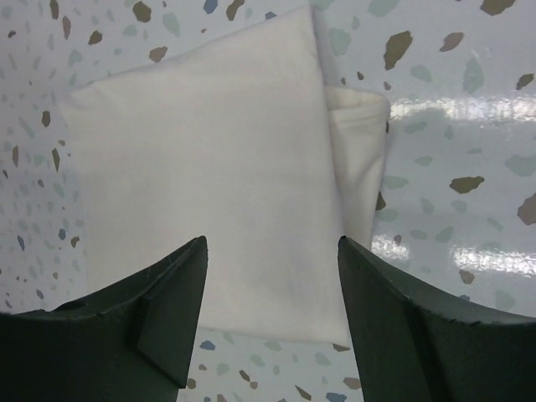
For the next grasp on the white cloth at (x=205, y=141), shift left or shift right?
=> left
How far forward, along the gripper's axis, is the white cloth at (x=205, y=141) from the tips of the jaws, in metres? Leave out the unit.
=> 0.132
